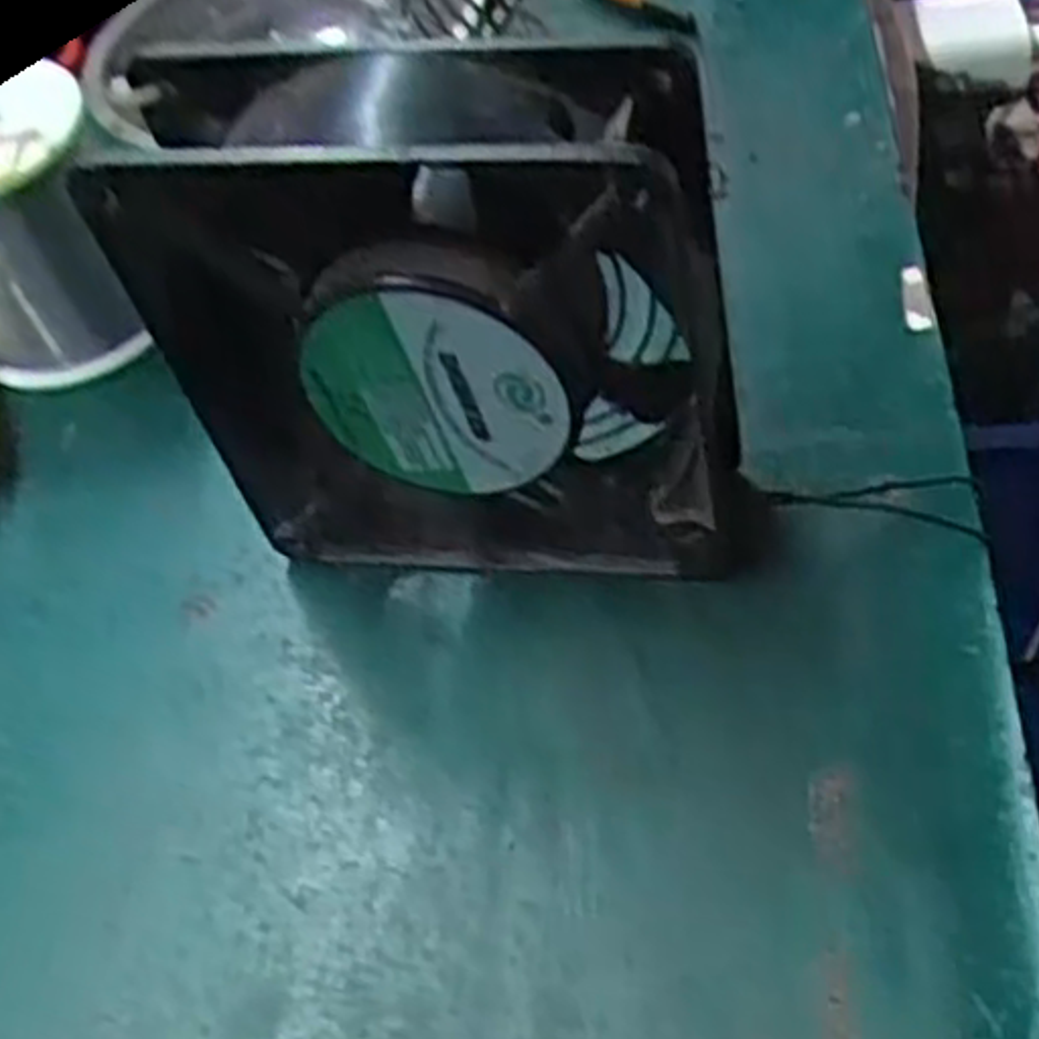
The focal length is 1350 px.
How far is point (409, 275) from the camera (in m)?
0.284
